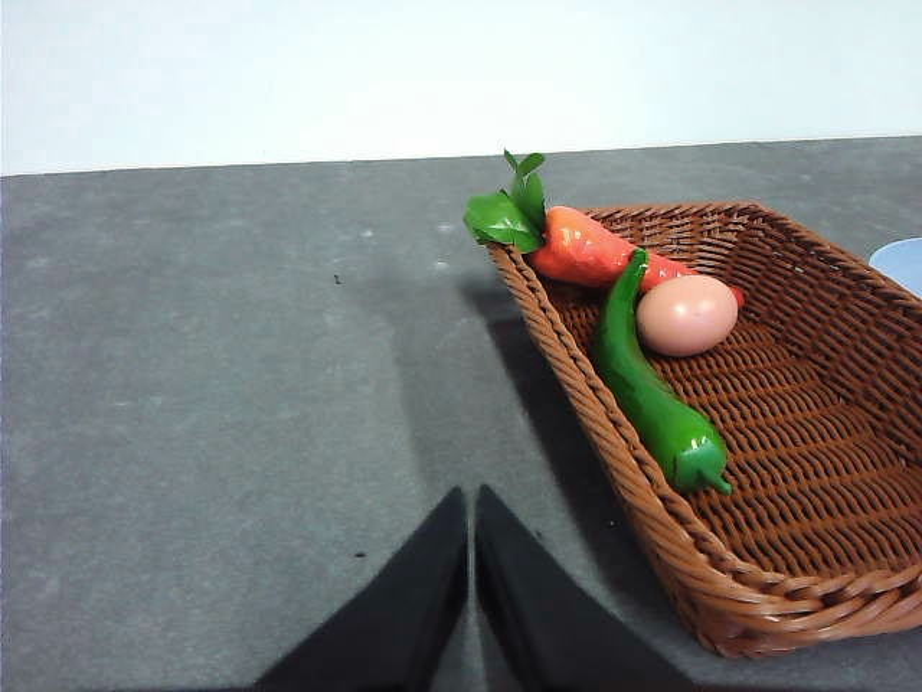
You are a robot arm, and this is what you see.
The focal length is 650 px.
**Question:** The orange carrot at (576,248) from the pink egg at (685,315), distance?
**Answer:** 2.7 inches

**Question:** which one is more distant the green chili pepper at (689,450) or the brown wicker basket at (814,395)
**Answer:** the brown wicker basket

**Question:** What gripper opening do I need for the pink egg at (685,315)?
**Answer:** 2.1 inches

